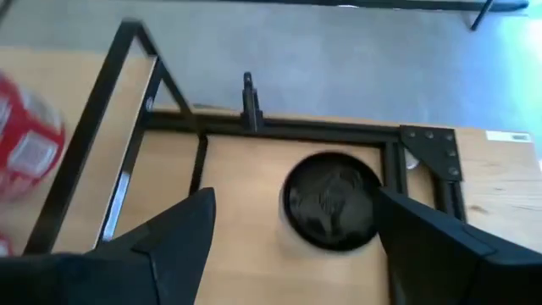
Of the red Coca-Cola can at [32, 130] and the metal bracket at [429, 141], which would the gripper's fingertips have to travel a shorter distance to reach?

red Coca-Cola can

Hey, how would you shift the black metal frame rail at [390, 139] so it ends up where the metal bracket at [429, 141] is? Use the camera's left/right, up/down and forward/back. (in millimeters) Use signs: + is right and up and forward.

[+43, -2, -4]

